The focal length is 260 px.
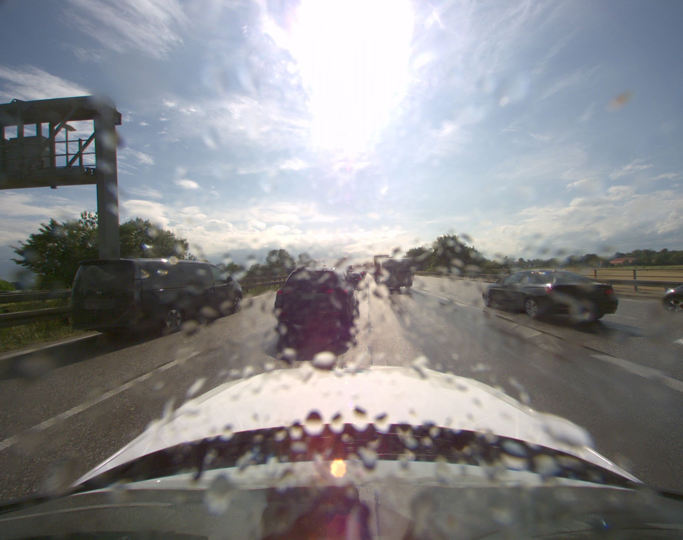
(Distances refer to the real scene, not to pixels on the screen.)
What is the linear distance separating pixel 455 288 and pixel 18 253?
43.5 m

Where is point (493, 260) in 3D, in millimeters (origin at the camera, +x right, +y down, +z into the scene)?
(27573, -1483, 47740)

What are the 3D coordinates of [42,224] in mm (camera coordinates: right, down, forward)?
(-32885, -4681, 27631)

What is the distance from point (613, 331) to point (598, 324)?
0.84 meters

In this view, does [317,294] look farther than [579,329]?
No

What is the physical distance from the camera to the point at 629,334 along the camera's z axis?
5546 millimetres

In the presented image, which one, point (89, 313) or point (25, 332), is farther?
point (25, 332)

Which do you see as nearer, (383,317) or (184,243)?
(383,317)

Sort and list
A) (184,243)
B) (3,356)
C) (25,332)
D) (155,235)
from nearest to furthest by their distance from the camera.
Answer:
(3,356) < (25,332) < (155,235) < (184,243)

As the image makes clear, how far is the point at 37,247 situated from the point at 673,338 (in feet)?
144

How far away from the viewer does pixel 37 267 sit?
27.2 meters

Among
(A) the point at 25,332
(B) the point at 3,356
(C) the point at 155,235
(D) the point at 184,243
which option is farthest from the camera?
(D) the point at 184,243

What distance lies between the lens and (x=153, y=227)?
36.9 m

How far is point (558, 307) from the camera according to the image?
6.52 meters

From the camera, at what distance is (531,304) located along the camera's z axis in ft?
24.4

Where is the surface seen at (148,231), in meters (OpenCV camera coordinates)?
(-28.15, -5.23, 36.37)

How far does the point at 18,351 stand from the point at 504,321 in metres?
11.3

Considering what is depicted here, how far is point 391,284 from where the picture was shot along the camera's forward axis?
18005mm

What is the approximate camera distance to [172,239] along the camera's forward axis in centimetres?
3905

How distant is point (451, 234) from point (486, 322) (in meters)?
55.2

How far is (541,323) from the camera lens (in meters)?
6.81

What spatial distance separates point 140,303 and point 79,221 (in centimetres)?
4070

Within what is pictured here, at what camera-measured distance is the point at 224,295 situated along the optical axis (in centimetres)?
911
